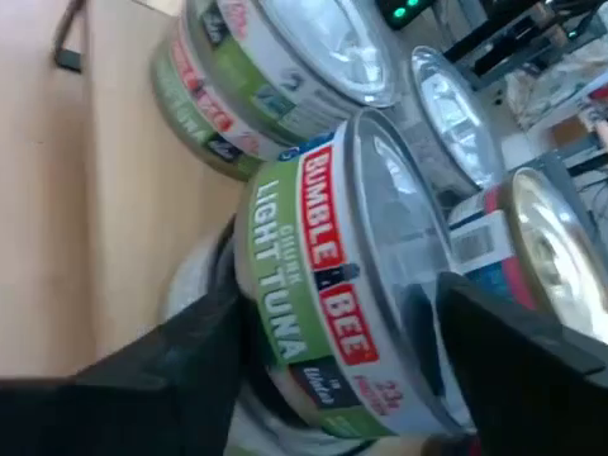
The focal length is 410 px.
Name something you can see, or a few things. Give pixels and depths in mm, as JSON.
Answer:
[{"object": "grey-topped tin", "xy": [324, 291], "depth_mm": 83}]

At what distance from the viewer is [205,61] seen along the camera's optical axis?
142 mm

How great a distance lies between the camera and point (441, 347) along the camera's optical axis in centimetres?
9.8

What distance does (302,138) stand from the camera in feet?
0.515

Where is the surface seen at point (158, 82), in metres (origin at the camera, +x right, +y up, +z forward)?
(-0.057, 0.057, 0.160)

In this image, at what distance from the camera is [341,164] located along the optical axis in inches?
3.46

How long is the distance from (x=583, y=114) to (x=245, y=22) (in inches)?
171.08

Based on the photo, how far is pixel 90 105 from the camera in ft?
0.480

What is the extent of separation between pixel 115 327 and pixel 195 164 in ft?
0.234

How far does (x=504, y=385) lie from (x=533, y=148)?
4260mm

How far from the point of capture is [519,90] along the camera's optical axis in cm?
373.7

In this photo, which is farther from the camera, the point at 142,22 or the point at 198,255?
the point at 142,22

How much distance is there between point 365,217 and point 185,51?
104 millimetres

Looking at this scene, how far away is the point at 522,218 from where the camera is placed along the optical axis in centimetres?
15.4

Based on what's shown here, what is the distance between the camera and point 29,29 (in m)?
0.188

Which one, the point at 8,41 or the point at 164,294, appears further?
the point at 8,41

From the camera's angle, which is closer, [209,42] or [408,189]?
[408,189]

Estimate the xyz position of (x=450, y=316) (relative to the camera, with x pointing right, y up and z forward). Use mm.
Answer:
(33, -20, 94)
